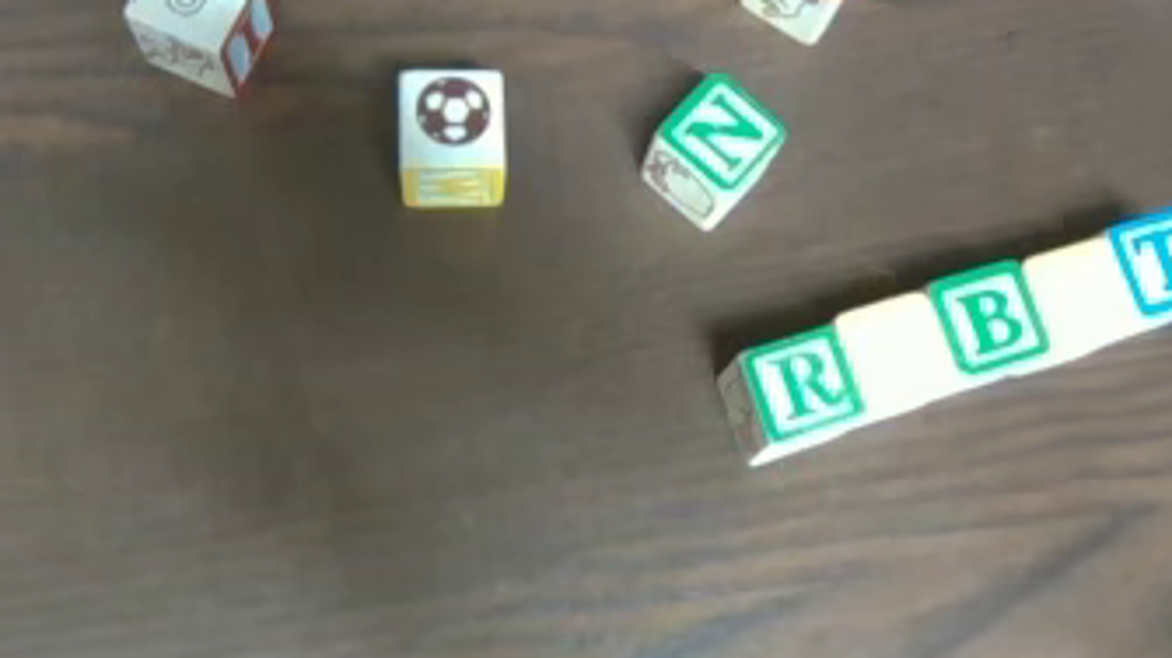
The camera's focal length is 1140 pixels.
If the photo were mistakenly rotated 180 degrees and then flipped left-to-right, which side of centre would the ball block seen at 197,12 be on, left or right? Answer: Left
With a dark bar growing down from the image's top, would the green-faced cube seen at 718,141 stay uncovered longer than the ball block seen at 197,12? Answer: Yes
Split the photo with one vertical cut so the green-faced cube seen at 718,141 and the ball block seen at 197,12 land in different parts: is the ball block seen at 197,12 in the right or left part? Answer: Left
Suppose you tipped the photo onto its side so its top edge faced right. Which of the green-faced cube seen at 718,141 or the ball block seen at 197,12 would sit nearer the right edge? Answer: The ball block
